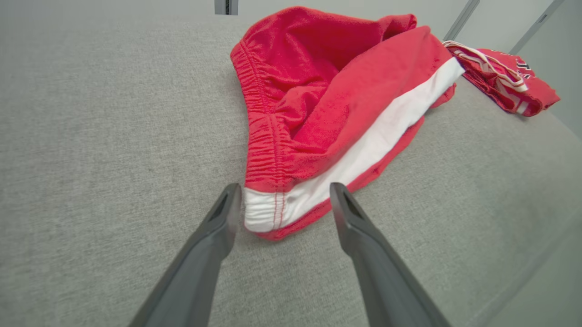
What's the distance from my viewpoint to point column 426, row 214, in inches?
7 in
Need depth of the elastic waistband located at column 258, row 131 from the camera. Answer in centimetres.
13 cm
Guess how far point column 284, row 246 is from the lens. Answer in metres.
0.14 m
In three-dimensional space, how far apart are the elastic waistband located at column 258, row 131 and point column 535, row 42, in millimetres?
1301 mm
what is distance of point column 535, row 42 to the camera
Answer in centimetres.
82 cm
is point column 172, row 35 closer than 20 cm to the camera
No
